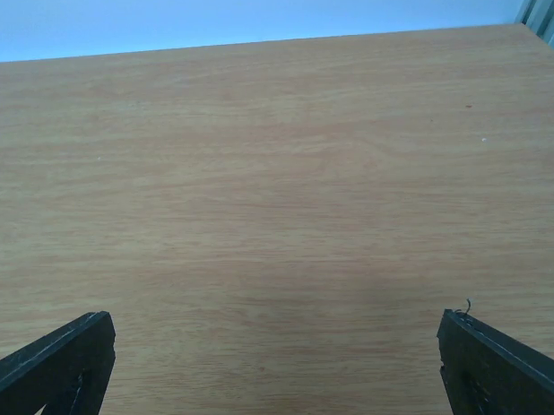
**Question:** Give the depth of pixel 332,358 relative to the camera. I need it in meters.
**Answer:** Depth: 0.156 metres.

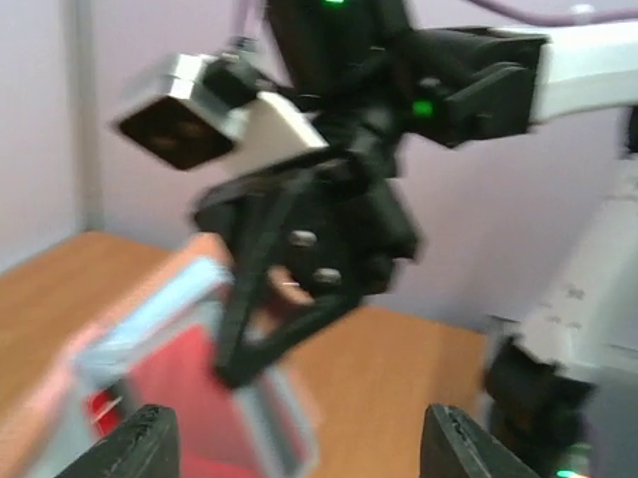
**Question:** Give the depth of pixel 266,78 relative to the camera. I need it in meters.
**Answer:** Depth: 0.229 metres.

